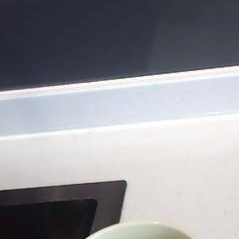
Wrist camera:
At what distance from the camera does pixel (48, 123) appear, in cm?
About 55.3 cm.
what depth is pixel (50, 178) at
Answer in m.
Maybe 0.482 m.
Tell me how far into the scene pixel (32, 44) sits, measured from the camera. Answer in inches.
That's 20.6 in.
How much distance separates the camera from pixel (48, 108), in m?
About 0.541 m.
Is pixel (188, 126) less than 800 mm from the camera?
yes
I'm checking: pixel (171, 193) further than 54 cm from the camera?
no
